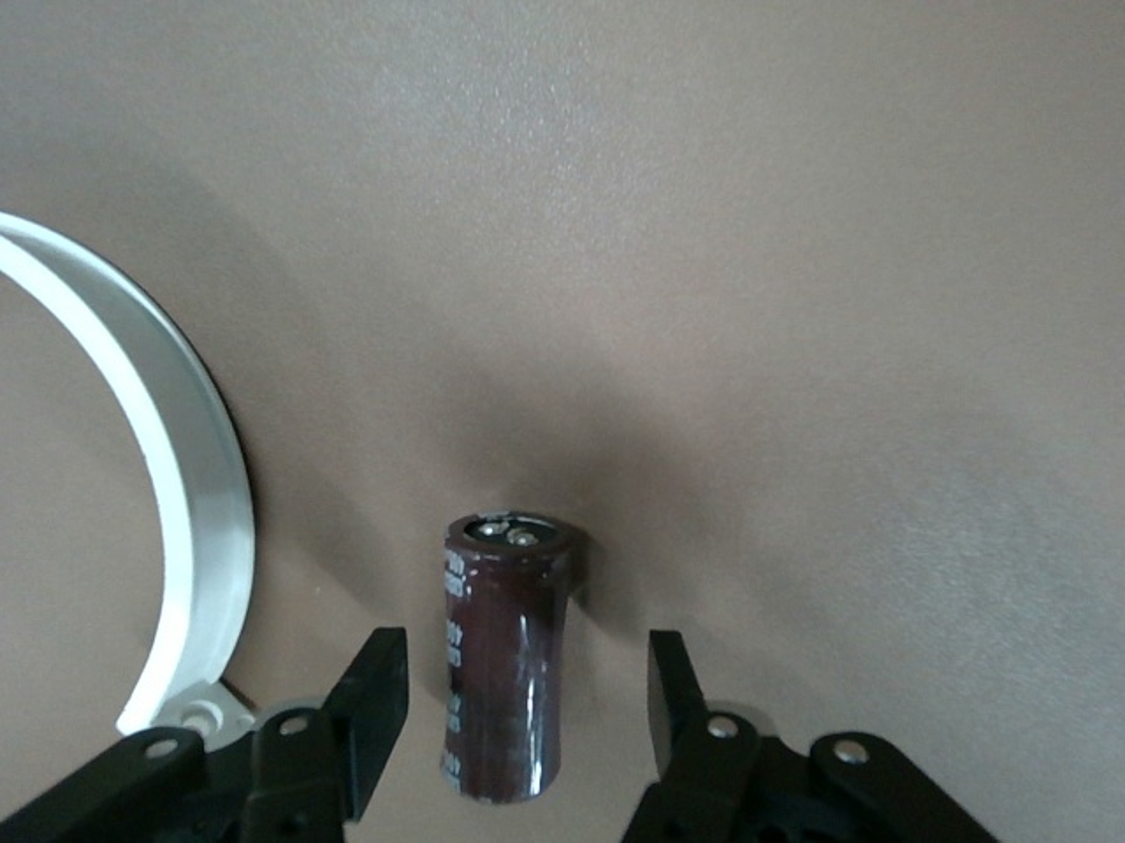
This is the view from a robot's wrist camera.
From one end to the other, the electrolytic capacitor is roughly 6.6cm.
Edge to edge, the electrolytic capacitor spans 2.5cm.
Seen from the camera, the electrolytic capacitor lies at a depth of 14.8cm.
